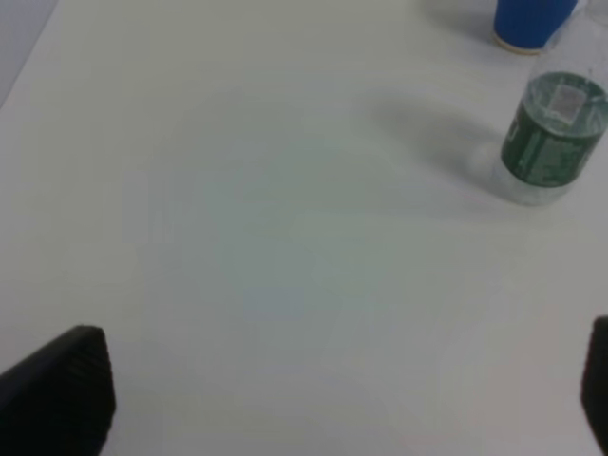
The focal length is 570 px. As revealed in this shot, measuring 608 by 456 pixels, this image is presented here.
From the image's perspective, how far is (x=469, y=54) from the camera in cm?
52.5

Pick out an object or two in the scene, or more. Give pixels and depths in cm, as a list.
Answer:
- bottle [551,138]: 35.7 cm

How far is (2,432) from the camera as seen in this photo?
8.1 centimetres

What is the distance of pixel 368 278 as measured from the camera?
0.372 m

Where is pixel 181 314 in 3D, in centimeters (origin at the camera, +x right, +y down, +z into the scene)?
(-7.8, 5.1, 35.3)

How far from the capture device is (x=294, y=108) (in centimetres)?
47.7

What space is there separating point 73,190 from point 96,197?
18 millimetres

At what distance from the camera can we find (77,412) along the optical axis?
105mm

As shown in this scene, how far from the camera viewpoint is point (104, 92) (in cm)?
48.6

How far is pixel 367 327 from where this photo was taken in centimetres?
35.0

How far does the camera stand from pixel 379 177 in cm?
42.9

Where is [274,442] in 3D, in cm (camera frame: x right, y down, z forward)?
(-1.9, 11.1, 30.6)

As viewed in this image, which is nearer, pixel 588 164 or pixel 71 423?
pixel 71 423

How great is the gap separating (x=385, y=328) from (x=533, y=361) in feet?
0.285

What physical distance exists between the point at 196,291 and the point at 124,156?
139mm

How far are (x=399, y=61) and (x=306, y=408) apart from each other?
33.1cm

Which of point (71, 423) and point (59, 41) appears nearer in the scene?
point (71, 423)

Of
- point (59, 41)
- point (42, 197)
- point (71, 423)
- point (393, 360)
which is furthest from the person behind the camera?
point (59, 41)
